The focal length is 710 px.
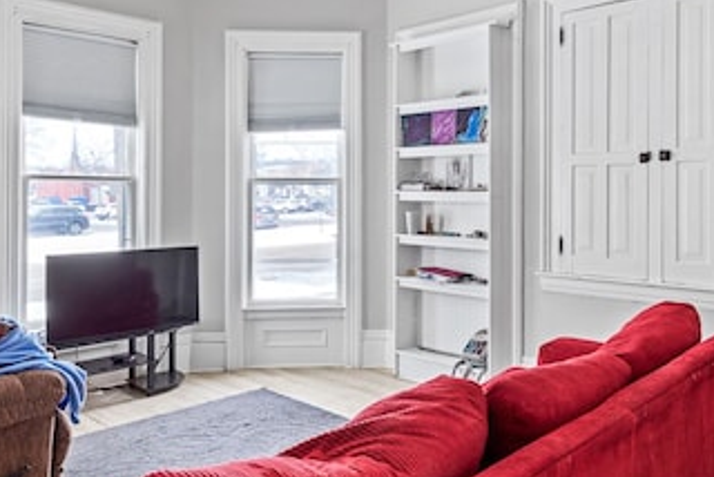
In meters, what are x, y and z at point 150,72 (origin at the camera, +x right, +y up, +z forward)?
(-1.36, 1.12, 4.85)

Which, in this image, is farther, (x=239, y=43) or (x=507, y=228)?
(x=239, y=43)

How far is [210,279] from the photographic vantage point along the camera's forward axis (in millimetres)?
5110

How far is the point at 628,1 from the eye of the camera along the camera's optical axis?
11.6 feet

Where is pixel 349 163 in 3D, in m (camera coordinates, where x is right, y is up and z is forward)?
(-0.04, 0.53, 5.03)

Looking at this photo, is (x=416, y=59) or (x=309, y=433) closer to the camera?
(x=309, y=433)

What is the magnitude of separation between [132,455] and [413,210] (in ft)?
7.77

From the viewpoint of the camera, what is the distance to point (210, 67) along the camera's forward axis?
5.03m

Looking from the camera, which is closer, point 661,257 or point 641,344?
point 641,344

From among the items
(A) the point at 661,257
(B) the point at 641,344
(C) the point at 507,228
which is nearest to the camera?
(B) the point at 641,344

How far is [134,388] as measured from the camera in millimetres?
4651

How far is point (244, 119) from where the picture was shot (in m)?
5.04

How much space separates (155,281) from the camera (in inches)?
179

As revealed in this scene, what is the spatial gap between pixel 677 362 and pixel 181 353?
378 centimetres

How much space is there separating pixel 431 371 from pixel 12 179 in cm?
278

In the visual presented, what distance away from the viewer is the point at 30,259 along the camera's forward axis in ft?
14.5

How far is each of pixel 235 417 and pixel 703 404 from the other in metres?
2.71

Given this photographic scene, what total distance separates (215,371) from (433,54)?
8.71ft

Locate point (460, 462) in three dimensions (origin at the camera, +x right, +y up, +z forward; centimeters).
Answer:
(19, -40, 128)

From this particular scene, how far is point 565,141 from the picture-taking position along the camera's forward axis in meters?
3.86

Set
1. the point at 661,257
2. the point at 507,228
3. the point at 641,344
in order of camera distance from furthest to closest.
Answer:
the point at 507,228
the point at 661,257
the point at 641,344

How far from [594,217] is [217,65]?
9.19 ft

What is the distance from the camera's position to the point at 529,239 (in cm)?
414
